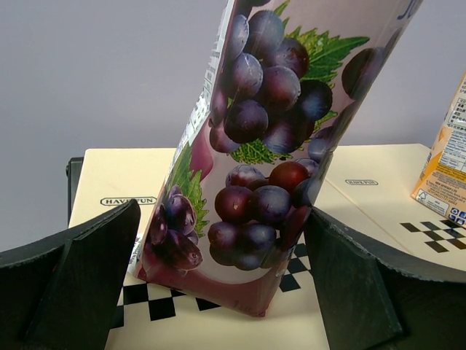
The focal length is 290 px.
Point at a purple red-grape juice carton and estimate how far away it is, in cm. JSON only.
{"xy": [295, 65], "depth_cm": 9.2}
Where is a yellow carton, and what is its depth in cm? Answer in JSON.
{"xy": [440, 186], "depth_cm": 26.1}
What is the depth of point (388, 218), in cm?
24.3
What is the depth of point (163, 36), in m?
0.294
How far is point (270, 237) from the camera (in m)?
0.119
